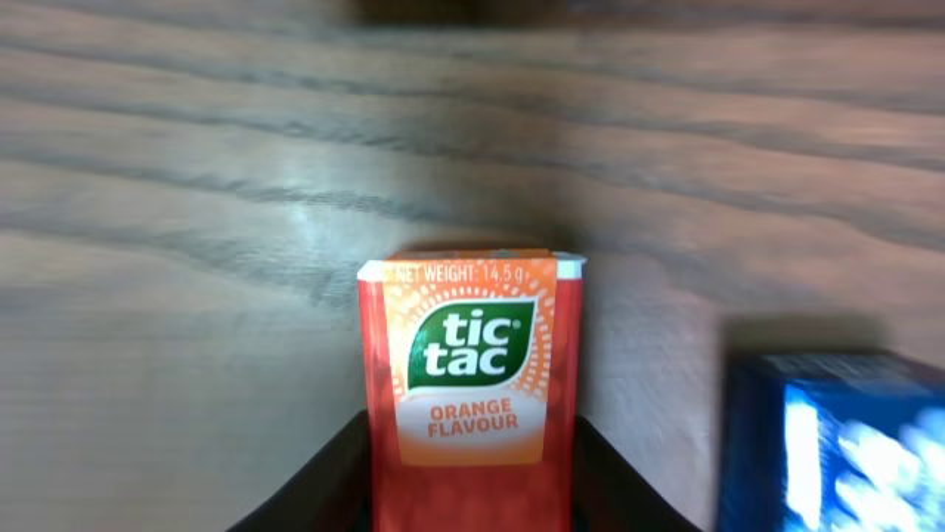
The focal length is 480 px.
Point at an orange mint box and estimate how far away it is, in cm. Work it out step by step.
Location: (470, 312)
Opposite edges: (368, 390), (575, 390)
Apparent size = 575 - 368 = 207 px
Real size ≈ 3.4 cm
Depth = focal length × real size / apparent size = 480 × 3.4 / 207 = 7.9 cm
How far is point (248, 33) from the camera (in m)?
0.107
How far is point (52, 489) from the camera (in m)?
0.119
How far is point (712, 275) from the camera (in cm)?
11.6
